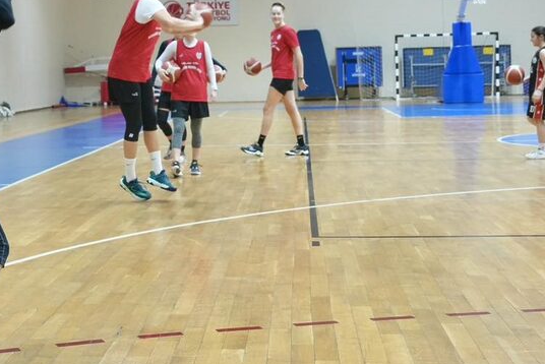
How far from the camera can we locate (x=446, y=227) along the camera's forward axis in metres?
6.66

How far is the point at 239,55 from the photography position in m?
27.5

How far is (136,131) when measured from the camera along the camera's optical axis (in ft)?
26.1

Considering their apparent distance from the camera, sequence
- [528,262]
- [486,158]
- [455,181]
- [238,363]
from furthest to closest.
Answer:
[486,158]
[455,181]
[528,262]
[238,363]

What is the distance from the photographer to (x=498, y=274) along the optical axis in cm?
517

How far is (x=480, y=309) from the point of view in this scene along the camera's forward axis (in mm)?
4443

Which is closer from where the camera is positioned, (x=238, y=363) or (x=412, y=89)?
(x=238, y=363)

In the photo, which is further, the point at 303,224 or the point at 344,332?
the point at 303,224

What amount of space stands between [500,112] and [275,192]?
1197 centimetres

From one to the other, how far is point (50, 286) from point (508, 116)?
14.5 meters

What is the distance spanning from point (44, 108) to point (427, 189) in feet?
62.1

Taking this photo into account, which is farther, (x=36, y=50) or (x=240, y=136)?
(x=36, y=50)

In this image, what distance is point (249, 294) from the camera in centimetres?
477

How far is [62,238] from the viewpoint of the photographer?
6337 millimetres

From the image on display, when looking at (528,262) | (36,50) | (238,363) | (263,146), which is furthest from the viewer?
(36,50)

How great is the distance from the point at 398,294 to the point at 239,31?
76.3 ft

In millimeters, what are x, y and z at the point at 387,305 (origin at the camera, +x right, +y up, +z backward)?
(556, -597, -4532)

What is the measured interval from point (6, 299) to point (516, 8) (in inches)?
967

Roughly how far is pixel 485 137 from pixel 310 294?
9438 millimetres

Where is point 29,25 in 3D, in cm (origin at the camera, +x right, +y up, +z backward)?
(-663, 426, -2443)

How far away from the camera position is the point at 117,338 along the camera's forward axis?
3998 mm

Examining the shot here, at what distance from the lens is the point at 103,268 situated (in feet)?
17.7

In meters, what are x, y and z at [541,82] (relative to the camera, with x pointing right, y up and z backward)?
(3.08, 1.14, -10.70)
